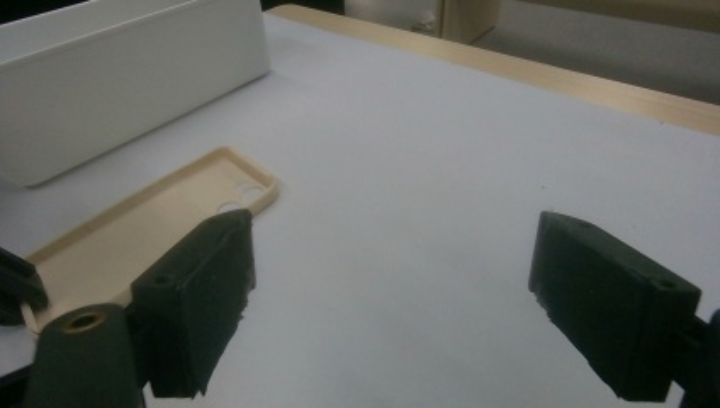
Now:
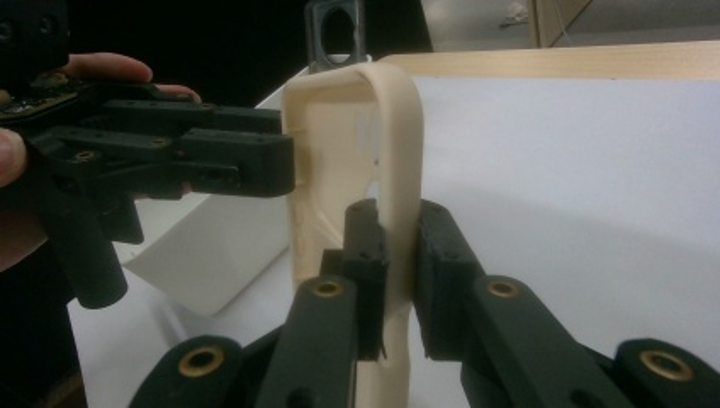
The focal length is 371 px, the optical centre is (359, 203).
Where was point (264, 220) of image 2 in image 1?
[112, 100]
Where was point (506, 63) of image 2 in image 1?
[387, 35]
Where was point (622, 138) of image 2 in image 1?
[442, 100]
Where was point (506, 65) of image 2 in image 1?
[386, 37]
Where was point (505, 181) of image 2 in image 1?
[349, 115]
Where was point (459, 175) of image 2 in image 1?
[314, 105]
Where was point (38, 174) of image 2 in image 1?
out of view
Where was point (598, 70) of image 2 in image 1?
[450, 57]
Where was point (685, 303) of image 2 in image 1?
[437, 206]
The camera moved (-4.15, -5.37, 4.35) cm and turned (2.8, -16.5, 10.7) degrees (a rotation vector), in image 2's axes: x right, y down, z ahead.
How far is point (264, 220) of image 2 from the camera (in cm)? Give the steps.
In image 1: (112, 100)
Lens distortion: small
Corrected for the turn = (112, 100) rotated by (-2.8, 16.5, -10.7) degrees = (235, 163)
Disparity in y = 163 - 220 = -57 px
Pixels from centre = 163 - 203 = -40 px
Depth = (focal length * move down - pixels from centre * move ahead) / disparity = (371 * (-5.37) - (-40) * 4.35) / (-57) = (-1992.27 - (-174)) / (-57) = -1818.27 / (-57) = 31.9 cm
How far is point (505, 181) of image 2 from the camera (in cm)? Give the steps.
In image 1: (349, 115)
Lens distortion: small
Corrected for the turn = (349, 115) rotated by (-2.8, 16.5, -10.7) degrees = (442, 125)
Disparity in x = 442 - 505 = -63 px
Pixels from centre = 442 - 359 = 83 px
Depth = (focal length * move right - pixels from centre * move ahead) / disparity = (371 * (-4.15) - 83 * 4.35) / (-63) = (-1539.65 - 361.05) / (-63) = -1900.7 / (-63) = 30.2 cm
